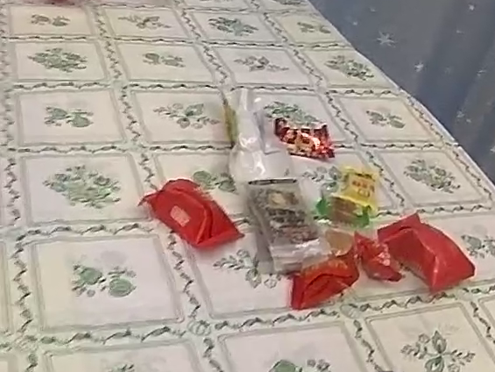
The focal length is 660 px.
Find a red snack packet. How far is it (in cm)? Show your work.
Position in the image: (180, 204)
Opposite edges: (162, 188), (223, 243)
Span in pixels = √((223 - 162)² + (243 - 188)²) = 82 px
True span ≈ 5.4 cm
Distance = focal length · true span / span in pixels = 660 · 5.4 / 82 = 43.5 cm
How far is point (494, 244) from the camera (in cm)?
47.8
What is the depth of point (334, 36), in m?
0.71
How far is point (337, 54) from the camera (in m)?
0.68
